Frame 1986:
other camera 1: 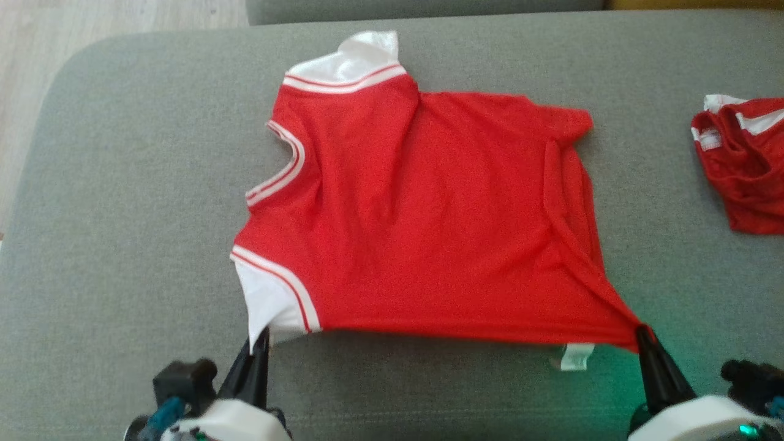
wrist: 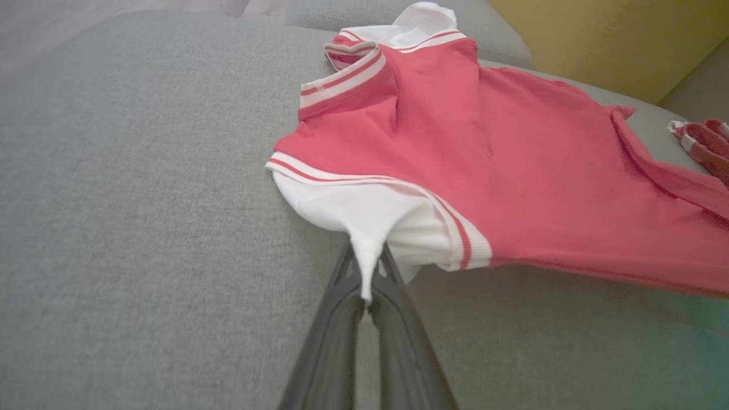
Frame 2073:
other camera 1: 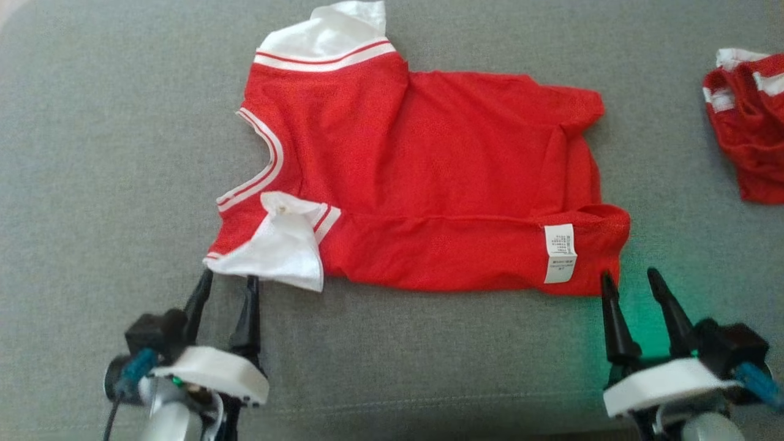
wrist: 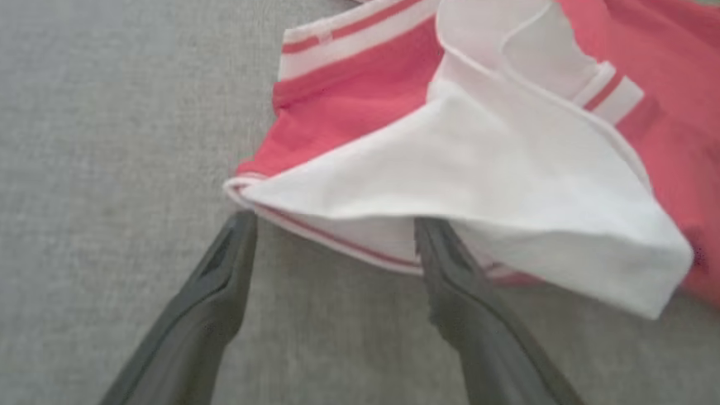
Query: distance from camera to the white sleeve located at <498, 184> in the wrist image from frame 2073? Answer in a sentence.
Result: The white sleeve located at <498, 184> in the wrist image from frame 2073 appears at a camera distance of 109 mm.
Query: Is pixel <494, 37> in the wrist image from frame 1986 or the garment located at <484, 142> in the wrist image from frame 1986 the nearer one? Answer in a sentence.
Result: From the camera's viewpoint, the closer of pixel <494, 37> in the wrist image from frame 1986 and the garment located at <484, 142> in the wrist image from frame 1986 is the garment located at <484, 142> in the wrist image from frame 1986.
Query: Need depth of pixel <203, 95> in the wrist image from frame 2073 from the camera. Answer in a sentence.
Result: From the look of it, pixel <203, 95> in the wrist image from frame 2073 is 151 mm from the camera.
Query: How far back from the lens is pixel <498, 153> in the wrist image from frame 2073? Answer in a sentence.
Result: From where the picture was taken, pixel <498, 153> in the wrist image from frame 2073 is about 113 mm away.
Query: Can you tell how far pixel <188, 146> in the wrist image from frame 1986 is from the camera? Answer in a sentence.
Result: The photo places pixel <188, 146> in the wrist image from frame 1986 at a depth of 197 mm.
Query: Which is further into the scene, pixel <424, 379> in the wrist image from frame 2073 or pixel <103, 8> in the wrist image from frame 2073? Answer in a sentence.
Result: Of pixel <424, 379> in the wrist image from frame 2073 and pixel <103, 8> in the wrist image from frame 2073, the one farther from the camera is pixel <103, 8> in the wrist image from frame 2073.
